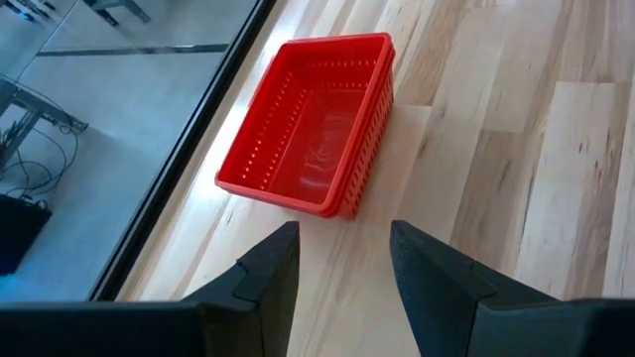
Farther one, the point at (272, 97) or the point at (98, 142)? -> Measured from the camera, the farther of the point at (272, 97) and the point at (98, 142) is the point at (98, 142).
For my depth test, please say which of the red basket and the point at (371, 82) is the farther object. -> Seen from the camera, of the red basket and the point at (371, 82) the further one is the red basket.
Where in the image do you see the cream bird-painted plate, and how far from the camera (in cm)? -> I don't see the cream bird-painted plate anywhere in the frame.
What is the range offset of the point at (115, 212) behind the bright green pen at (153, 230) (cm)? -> The camera can't see the bright green pen from here.
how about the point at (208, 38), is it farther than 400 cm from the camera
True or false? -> False
